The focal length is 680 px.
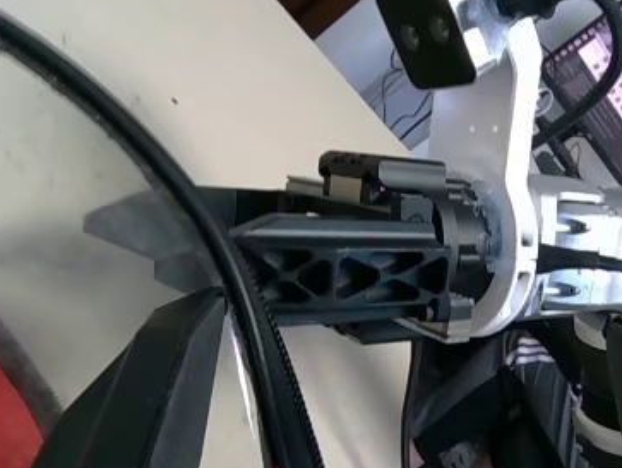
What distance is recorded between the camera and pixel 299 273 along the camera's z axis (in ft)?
0.628

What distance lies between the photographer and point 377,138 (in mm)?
697

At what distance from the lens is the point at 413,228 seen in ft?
0.679

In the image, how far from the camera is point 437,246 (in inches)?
8.26

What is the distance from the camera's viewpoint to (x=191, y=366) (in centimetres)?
10.3

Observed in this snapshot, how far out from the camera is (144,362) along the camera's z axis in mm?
98

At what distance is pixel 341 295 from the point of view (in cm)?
20.0

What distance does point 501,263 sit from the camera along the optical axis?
0.228 m

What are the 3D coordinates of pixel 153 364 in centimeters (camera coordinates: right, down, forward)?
(-2.2, 1.9, 9.8)

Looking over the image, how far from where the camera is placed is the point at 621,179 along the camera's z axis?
2024mm
